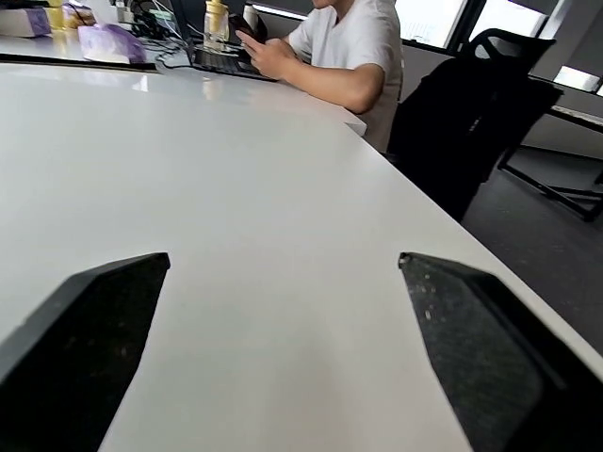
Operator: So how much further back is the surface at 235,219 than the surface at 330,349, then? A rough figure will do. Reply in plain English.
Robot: The difference in camera distance, the surface at 235,219 minus the surface at 330,349, is 8 centimetres.
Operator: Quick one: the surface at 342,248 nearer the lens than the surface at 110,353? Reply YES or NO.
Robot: NO
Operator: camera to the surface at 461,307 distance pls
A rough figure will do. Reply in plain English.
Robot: Relative to the camera, the surface at 461,307 sits at a depth of 7 centimetres.
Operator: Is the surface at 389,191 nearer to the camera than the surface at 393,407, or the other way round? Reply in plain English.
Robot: Looking at the surface at 393,407 and the surface at 389,191, the camera sits closer to the surface at 393,407.
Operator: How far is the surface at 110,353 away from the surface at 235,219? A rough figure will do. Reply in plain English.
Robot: Going straight from the surface at 110,353 to the surface at 235,219 covers 16 centimetres.
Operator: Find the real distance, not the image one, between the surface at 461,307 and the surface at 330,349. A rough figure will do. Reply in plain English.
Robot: The surface at 330,349 lies at a distance from the surface at 461,307 of about 9 centimetres.
